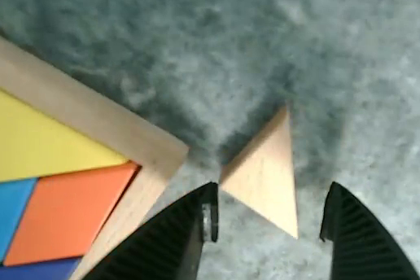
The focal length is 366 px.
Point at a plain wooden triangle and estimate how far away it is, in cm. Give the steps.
Position in the image: (263, 169)
Endpoints: (221, 176), (293, 171)
Apparent size = √((293 - 221)² + (176 - 171)²) = 72 px
Real size ≈ 2.4 cm
Depth = focal length · real size / apparent size = 366 · 2.4 / 72 = 12.2 cm
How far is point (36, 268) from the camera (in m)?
0.142
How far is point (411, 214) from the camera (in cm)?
13.1
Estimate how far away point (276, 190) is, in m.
0.119
